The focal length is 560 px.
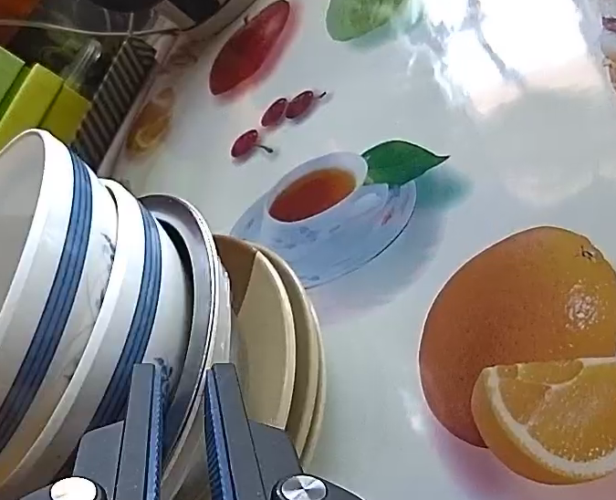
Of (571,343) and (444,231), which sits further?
(444,231)

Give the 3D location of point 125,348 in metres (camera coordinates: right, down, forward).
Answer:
(-0.042, 0.023, 0.124)

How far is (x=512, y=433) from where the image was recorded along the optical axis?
0.454ft

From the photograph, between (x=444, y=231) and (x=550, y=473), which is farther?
(x=444, y=231)

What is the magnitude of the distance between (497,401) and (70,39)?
59.6 cm

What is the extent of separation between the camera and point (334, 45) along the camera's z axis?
297 millimetres

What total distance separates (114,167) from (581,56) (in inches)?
15.51

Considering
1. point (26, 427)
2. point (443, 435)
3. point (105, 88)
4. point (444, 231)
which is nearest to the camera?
point (26, 427)

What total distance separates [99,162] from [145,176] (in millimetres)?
145

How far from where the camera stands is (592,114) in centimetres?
16.3

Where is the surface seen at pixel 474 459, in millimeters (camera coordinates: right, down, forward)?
(48, 56, 142)

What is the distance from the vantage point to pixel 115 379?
12.1cm

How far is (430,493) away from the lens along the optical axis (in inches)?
5.71

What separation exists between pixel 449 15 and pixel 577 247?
0.448 feet

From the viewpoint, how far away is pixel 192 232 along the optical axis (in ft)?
0.524

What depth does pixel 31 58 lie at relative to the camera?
562 mm

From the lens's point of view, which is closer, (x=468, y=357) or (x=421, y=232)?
(x=468, y=357)

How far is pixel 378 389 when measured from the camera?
17.7 centimetres

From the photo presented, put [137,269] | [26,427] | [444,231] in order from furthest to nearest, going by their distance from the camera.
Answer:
[444,231]
[137,269]
[26,427]

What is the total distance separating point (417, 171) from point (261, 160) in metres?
0.108

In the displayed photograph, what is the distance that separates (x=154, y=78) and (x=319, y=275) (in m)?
0.368

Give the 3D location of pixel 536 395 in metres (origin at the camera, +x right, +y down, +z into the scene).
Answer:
(0.063, 0.038, 0.139)

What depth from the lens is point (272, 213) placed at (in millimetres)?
265
